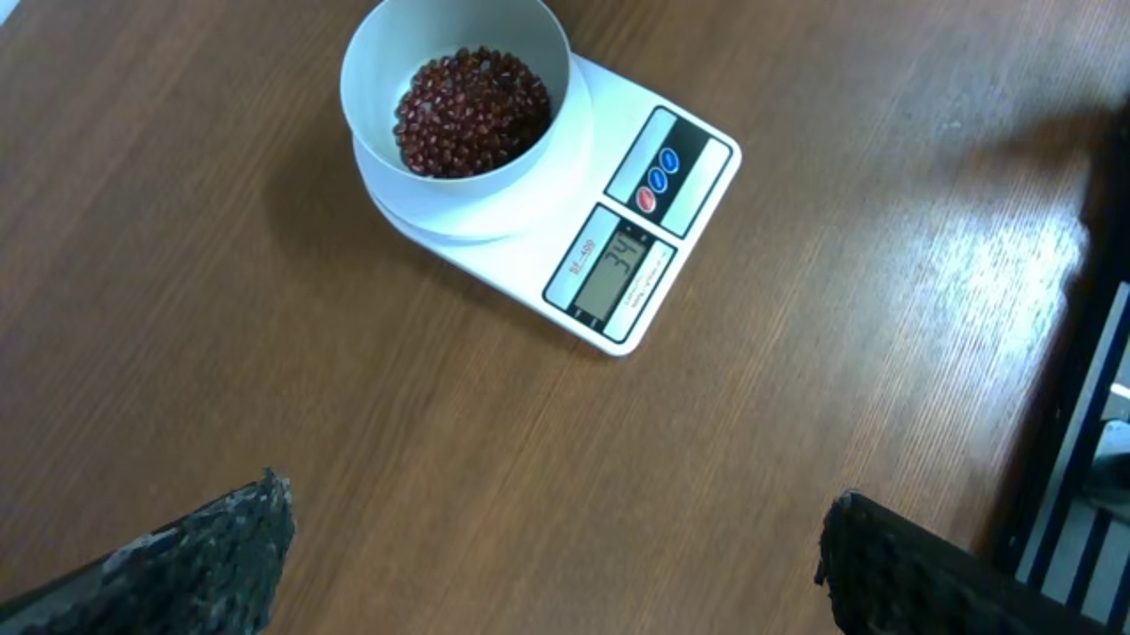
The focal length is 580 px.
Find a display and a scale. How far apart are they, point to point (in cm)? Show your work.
Display: pixel (622, 256), depth ~ 33.9 cm
Scale: pixel (578, 239), depth ~ 33.9 cm
Difference in the image plane ~ 2.8 cm
Depth difference = 33.9 - 33.9 = 0.0 cm
Distance = sqrt(difference in the image plane**2 + depth difference**2) = sqrt(2.8**2 + 0.0**2) = 2.8 cm
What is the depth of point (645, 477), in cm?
33.1
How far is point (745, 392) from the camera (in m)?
0.34
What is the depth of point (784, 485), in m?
0.33
